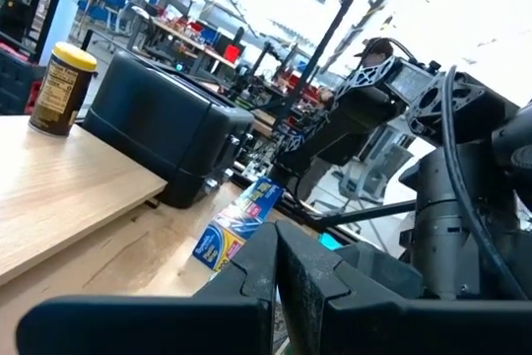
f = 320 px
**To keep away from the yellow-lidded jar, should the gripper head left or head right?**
Right

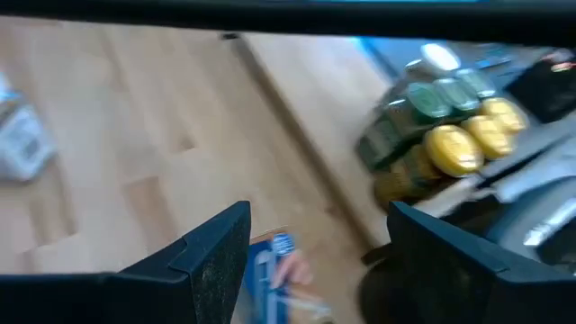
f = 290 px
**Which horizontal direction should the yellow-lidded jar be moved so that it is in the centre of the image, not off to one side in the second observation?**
Left

